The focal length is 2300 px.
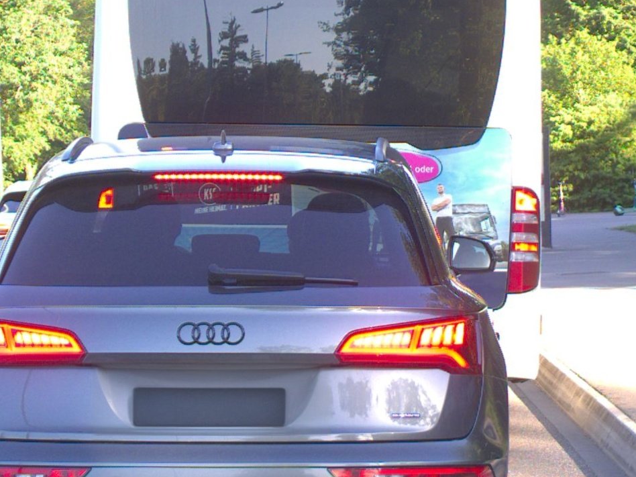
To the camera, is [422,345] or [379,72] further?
[379,72]

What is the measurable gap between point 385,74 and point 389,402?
5.83 metres

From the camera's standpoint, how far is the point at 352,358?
6819 millimetres

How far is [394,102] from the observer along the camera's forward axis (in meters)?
12.6

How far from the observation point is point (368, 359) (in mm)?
6823

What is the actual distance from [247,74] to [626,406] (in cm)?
308

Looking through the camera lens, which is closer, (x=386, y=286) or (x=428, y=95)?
(x=386, y=286)

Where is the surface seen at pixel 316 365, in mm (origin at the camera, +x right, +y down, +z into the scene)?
(-3, 377, 6834)

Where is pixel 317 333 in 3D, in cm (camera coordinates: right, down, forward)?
(0, 28, 689)

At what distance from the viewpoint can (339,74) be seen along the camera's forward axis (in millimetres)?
12566

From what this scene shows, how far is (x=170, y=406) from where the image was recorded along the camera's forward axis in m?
6.84

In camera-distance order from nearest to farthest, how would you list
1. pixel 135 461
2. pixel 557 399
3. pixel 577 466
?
pixel 135 461, pixel 577 466, pixel 557 399

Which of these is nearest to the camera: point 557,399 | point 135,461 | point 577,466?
point 135,461

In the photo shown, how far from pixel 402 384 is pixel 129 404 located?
0.84m

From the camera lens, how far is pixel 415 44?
1257cm

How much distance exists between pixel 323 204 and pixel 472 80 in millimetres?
5604

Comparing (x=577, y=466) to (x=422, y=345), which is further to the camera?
(x=577, y=466)

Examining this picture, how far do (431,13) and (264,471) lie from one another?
6.20 metres

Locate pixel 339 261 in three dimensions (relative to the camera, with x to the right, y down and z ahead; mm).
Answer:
(65, 70, 6947)

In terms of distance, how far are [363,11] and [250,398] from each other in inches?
237

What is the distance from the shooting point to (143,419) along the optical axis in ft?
22.4

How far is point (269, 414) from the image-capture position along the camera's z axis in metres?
6.83

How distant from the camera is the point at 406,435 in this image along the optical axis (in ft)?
22.4
